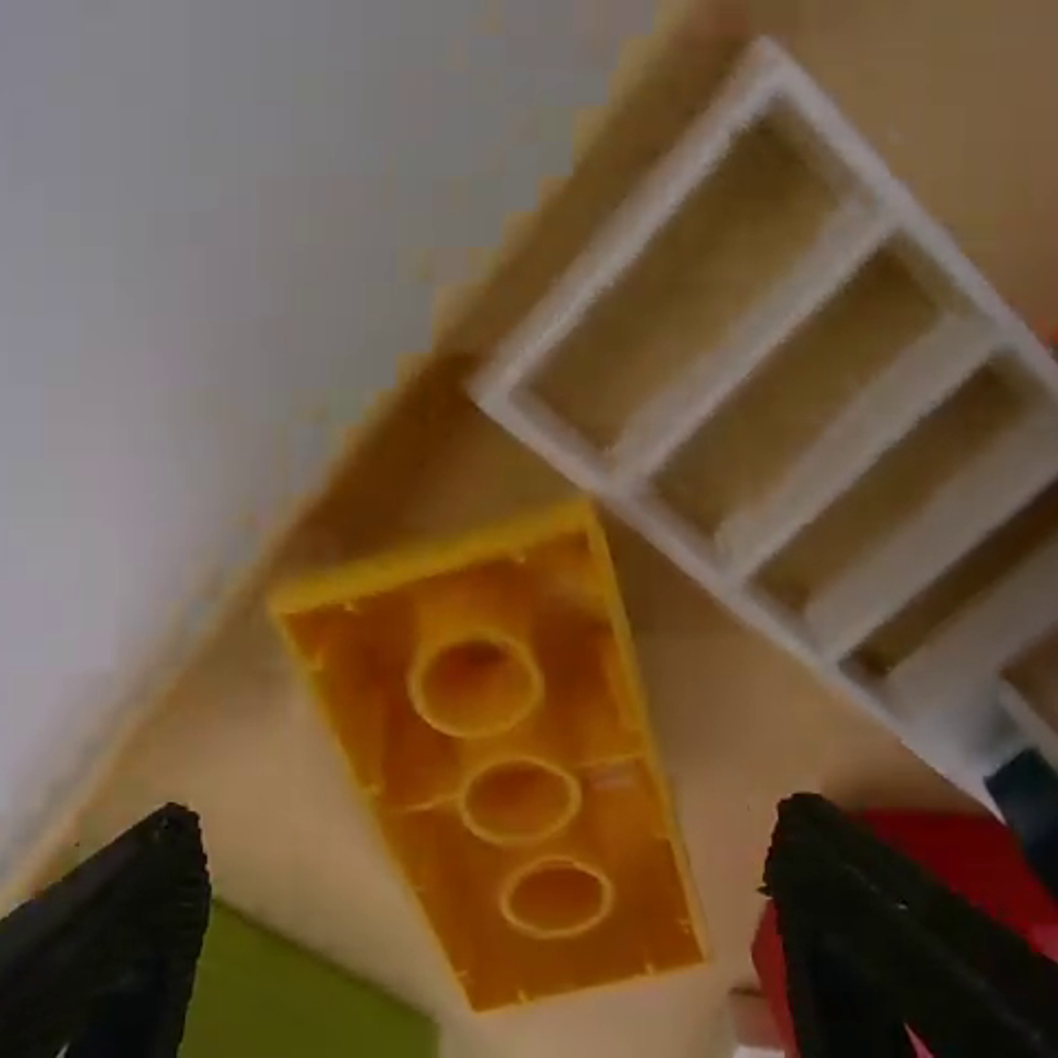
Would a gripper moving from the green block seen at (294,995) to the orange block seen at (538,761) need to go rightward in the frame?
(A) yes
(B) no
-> A
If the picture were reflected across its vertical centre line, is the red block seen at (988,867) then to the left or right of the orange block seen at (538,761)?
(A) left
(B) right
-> A
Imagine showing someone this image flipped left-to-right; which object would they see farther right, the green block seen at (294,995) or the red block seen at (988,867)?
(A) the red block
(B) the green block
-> B
